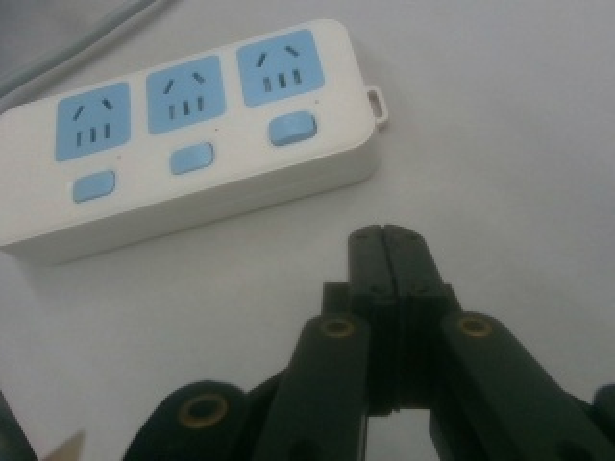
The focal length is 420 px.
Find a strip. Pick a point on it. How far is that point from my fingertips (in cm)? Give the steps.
Where the fingertips would meet: pixel (378, 254), depth ~ 11.2 cm
Strip: pixel (177, 135), depth ~ 17.0 cm
Ahead = object depth - fingertip depth = 17.0 - 11.2 = 5.8 cm
Right of the fingertips ~ -7.7 cm
Down from the fingertips ~ -4.5 cm
Total distance = sqrt(ahead**2 + right**2 + down**2) = sqrt(5.8**2 + (-7.7)**2 + (-4.5)**2) = 10.6 cm
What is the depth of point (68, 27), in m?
0.245
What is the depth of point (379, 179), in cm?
18.5
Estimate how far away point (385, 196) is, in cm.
18.1
